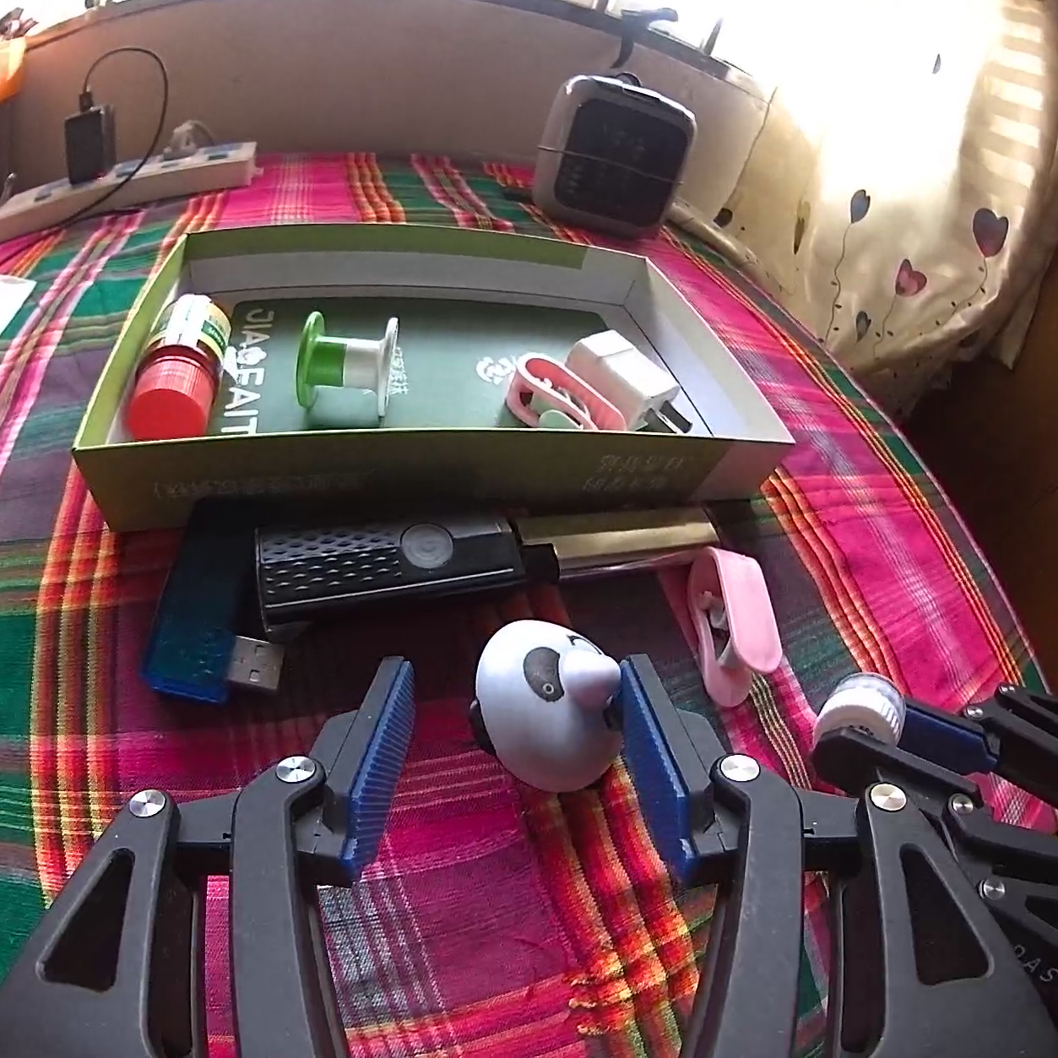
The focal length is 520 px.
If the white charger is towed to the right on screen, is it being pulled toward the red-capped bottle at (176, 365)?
No.
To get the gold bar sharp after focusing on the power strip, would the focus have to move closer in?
Yes.
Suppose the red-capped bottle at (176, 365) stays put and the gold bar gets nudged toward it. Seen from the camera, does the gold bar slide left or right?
Left.
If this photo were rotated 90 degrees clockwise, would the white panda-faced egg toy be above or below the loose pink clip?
Above.
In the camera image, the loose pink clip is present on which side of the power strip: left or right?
Right.
